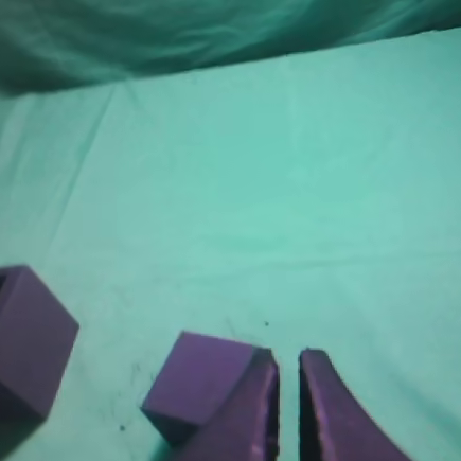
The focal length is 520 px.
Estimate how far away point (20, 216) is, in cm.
53.5
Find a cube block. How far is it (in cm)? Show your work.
Position in the image: (198, 379)
Opposite edges: (162, 434), (220, 338)
Span in pixels = √((220 - 162)² + (434 - 338)²) = 112 px
Actual span ≈ 6.5 cm
Distance from the camera = focal length · actual span / span in pixels = 520 · 6.5 / 112 = 30.2 cm
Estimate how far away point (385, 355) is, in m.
0.353
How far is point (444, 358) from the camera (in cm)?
34.4
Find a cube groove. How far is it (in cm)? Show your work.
Position in the image: (11, 339)
Opposite edges: (12, 266), (12, 422)
Span in pixels = 422 - 266 = 156 px
Actual span ≈ 10.7 cm
Distance from the camera = focal length · actual span / span in pixels = 520 · 10.7 / 156 = 35.7 cm
